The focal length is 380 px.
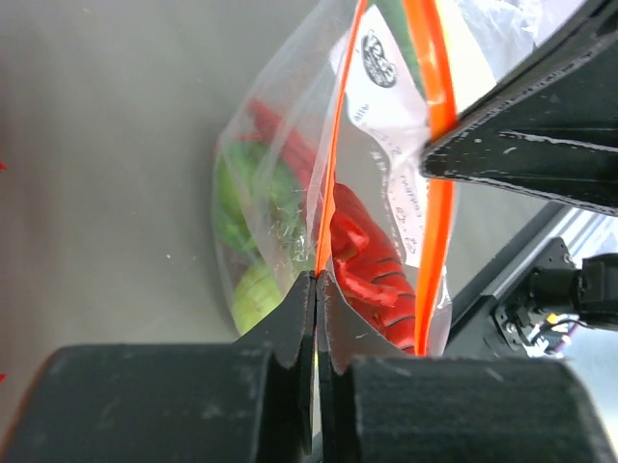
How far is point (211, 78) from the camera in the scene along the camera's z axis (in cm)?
35.1

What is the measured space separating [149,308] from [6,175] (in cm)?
14.2

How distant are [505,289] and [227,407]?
55.9 centimetres

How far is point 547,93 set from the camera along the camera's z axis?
129mm

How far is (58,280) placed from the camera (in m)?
0.282

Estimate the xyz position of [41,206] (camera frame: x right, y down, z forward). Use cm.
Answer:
(-20.5, -1.9, 28.1)

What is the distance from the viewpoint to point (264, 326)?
0.299 feet

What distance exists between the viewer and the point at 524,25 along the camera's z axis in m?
0.431

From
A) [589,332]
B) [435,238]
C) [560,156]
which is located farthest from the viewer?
[589,332]

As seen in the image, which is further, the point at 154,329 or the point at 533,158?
the point at 154,329

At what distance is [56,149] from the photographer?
288mm

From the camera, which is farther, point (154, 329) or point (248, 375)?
point (154, 329)

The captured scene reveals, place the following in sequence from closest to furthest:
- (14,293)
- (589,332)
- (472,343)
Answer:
(14,293)
(472,343)
(589,332)

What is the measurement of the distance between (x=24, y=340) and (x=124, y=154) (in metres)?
0.157

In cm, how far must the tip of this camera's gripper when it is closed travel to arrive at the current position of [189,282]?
21.1

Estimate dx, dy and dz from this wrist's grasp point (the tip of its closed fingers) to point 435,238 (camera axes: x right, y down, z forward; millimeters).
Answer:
(58, -16, 32)

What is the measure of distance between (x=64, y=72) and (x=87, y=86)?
1.8cm

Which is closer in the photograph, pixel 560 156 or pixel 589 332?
pixel 560 156

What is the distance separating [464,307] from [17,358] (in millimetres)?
468

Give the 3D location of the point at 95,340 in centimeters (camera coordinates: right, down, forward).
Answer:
(-17.0, 8.4, 29.0)

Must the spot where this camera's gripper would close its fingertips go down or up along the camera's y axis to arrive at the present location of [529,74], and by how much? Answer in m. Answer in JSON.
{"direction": "up", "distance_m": 0.076}

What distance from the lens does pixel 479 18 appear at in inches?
16.47

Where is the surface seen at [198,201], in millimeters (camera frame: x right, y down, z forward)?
(-103, -28, 336)

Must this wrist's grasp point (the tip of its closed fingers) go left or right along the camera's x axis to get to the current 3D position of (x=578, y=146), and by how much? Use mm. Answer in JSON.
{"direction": "right", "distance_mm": 95}

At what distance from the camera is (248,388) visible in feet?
0.111

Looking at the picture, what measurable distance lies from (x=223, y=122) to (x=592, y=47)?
0.973 ft

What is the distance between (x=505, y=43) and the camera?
425mm
